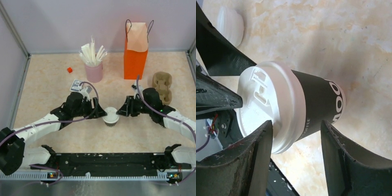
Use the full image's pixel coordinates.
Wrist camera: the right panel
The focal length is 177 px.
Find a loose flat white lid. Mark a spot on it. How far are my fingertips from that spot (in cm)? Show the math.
Where the fingertips would meet: at (297, 123), depth ≈ 14.9 cm
Loose flat white lid: at (231, 24), depth ≈ 37.4 cm
Ahead = object depth - fingertip depth = 37.4 - 14.9 = 22.5 cm
Right of the fingertips ≈ -14.7 cm
Down from the fingertips ≈ -18.0 cm
Distance = √(ahead² + right² + down²) = √(22.5² + (-14.7)² + (-18.0)²) = 32.3 cm
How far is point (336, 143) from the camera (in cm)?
9.5
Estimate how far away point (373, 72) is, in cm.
21.1
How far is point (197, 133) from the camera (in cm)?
62.0
